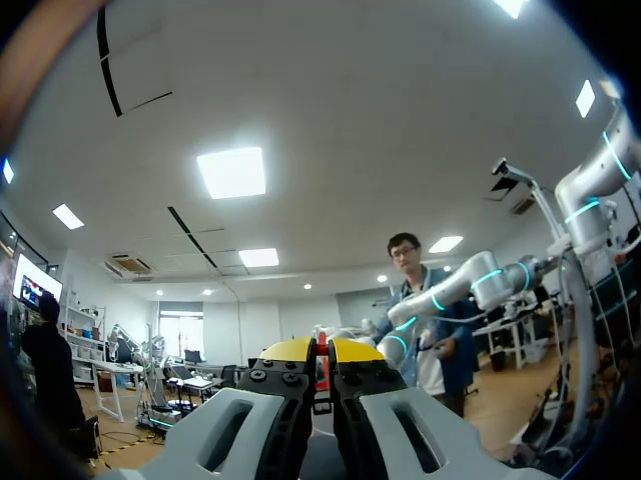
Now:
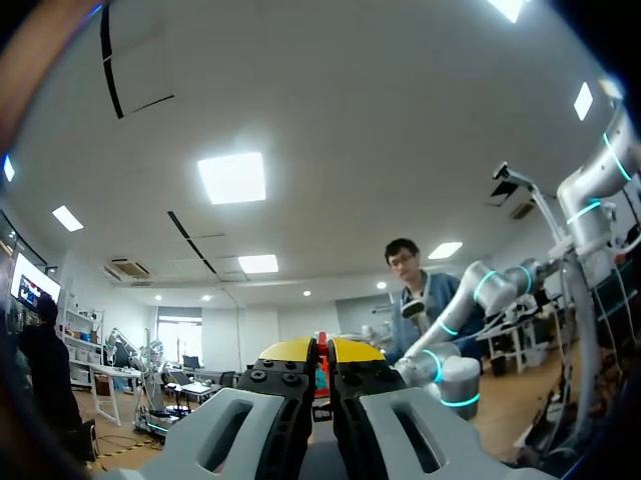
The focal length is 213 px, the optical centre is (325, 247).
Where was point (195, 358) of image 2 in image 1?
[197, 352]
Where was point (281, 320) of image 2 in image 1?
[282, 313]
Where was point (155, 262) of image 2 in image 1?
[156, 257]
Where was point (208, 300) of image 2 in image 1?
[209, 294]
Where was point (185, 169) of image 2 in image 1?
[184, 165]
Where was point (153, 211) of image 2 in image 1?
[153, 208]
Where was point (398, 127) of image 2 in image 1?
[397, 121]
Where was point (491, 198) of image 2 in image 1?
[491, 193]
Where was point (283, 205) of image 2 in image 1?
[283, 199]
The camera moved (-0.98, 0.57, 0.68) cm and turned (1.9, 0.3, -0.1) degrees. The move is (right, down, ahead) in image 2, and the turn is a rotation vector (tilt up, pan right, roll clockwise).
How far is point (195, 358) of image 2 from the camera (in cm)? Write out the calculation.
Same point in image 1: (197, 352)
Lens distortion: too large to triangulate
Depth by eye ≈ 412.3 cm
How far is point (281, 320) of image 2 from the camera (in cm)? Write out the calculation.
Same point in image 1: (282, 313)
Lens distortion: small
Without the rotation = (282, 313) rotated by (-1.9, -0.3, 0.1) degrees = (280, 321)
Parallax in x = 280 − 281 = -1 px, too small to triangulate
Depth by eye ≈ 466.5 cm
